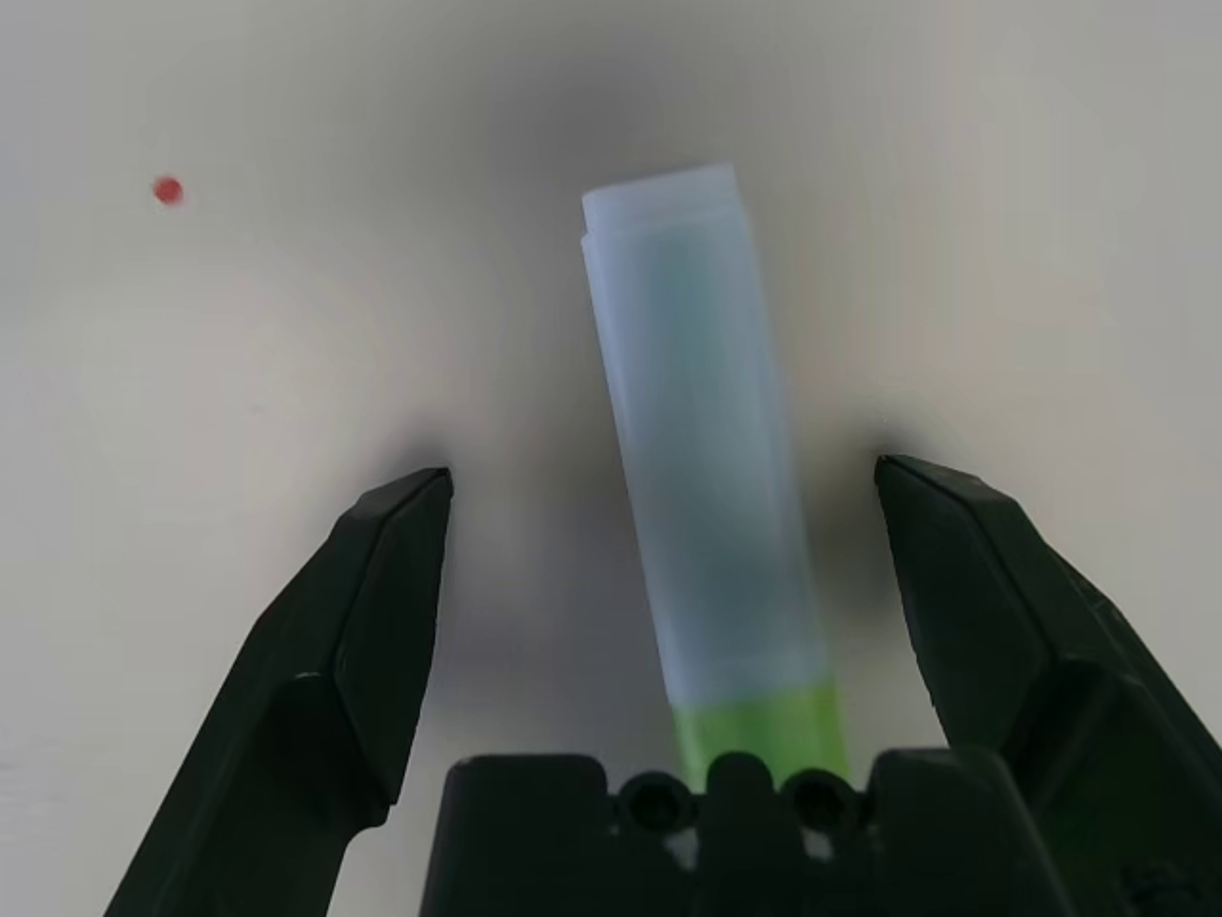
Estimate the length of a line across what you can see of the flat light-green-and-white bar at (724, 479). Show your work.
True span ≈ 2.6 cm
Opposite edges: (630, 498), (792, 467)
Span in the image = √((792 - 630)² + (498 - 467)²) = 165 px
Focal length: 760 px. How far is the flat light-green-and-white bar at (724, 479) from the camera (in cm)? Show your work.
Distance from the camera = focal length · true span / span in the image = 760 · 2.6 / 165 = 12.0 cm
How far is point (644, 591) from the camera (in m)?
0.12
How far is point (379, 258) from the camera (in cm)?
11.6
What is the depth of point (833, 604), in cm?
12.3
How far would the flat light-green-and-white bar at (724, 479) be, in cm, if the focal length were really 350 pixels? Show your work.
Distance from the camera = focal length · true span / span in the image = 350 · 2.6 / 165 = 5.5 cm
